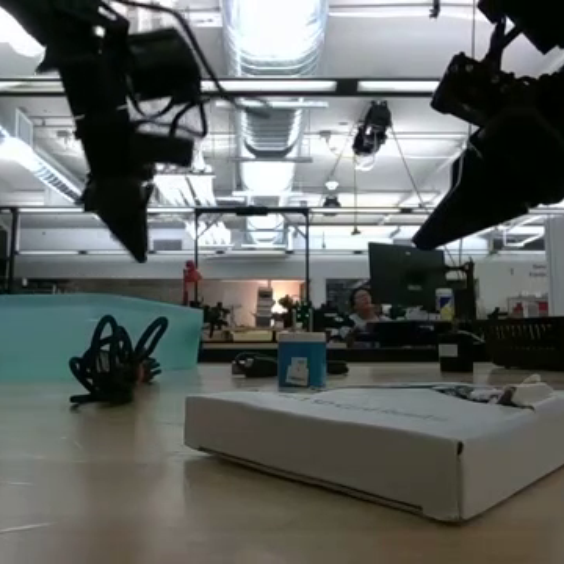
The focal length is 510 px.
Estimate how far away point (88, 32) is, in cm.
50.4
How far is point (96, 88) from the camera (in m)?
0.49
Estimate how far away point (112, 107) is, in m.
0.50
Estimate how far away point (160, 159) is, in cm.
52.0
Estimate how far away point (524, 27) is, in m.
0.36
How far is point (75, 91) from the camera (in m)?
0.49
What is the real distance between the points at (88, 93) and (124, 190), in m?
0.11
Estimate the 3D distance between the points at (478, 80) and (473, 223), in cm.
9.5
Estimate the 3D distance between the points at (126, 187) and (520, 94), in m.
0.32
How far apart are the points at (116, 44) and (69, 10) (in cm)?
5.6
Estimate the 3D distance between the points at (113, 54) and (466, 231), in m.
0.37
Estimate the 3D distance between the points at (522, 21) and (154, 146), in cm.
33.3
